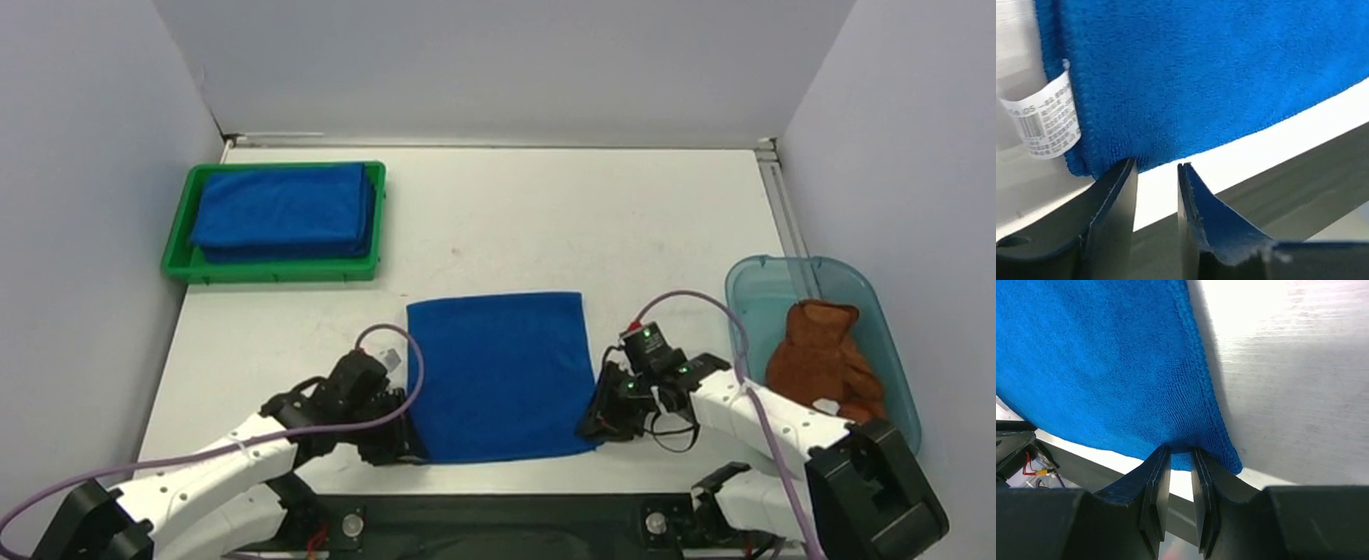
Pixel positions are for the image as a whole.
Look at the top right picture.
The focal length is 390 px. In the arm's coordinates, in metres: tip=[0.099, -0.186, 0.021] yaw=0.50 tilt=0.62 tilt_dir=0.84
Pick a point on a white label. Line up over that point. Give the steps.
White label: at (1047, 120)
Going straight down, the gripper lands at: (1146, 159)
Gap right in the picture ≈ -0.034 m
Gap up in the picture ≈ 0.038 m
Picture right, in the arm's axes = (cos(yaw), sin(yaw)) = (cos(0.50), sin(0.50)) = (0.878, 0.479)
Picture up, in the arm's axes = (-sin(yaw), cos(yaw)) = (-0.479, 0.878)
Move = gap right × picture right + gap up × picture up = -0.034 × (0.878, 0.479) + 0.038 × (-0.479, 0.878) = (-0.048, 0.017) m
Target = tip + move = (0.099, -0.186) + (-0.048, 0.017) = (0.051, -0.169) m
Distance to move = √((-0.048)² + 0.017²) = 0.051 m
Lined up before moving (within 0.02 m)? 0.051 ≥ 0.02, so no
